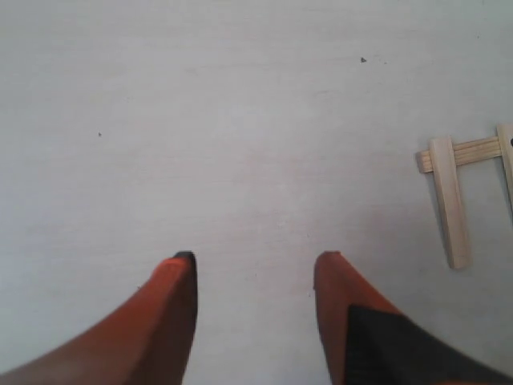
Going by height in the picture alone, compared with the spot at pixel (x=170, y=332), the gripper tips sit higher.
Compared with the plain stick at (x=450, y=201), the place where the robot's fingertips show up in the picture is lower.
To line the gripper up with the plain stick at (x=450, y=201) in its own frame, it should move 16.0 centimeters right and 6.5 centimeters down.
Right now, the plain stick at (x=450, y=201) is 26.4 centimeters from the gripper tips.
